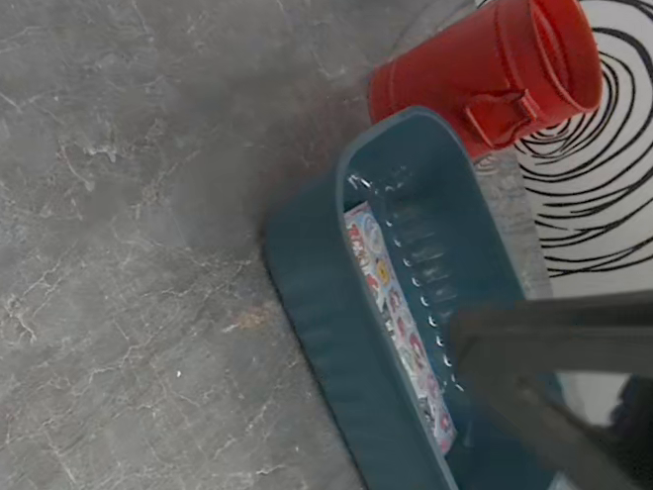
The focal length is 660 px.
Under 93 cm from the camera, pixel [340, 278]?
Yes.
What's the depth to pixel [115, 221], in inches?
Maybe 13.6 in.
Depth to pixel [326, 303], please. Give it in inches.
The camera is 16.2 in from pixel [326, 303].
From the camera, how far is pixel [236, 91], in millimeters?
Approximately 457 mm.
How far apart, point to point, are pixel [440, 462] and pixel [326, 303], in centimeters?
Roughly 10.4 cm.
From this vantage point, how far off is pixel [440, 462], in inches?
16.2 in, roughly.
